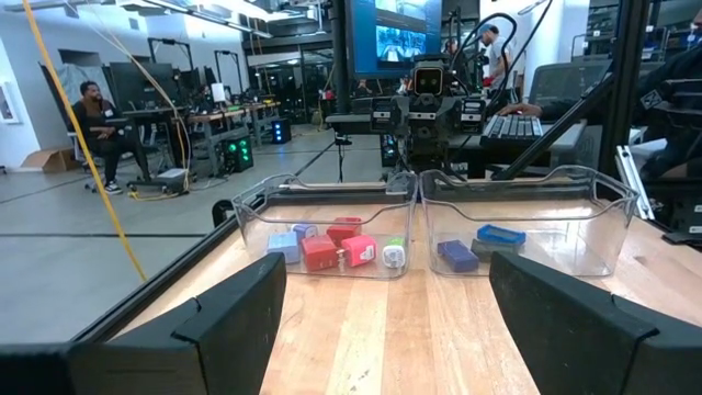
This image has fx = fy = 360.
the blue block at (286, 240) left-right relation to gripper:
left
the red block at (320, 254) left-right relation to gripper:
left
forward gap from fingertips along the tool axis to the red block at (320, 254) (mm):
337
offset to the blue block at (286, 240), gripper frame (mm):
left: 102; down: 160; forward: 338
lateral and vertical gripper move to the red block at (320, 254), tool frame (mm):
left: 57; down: 179
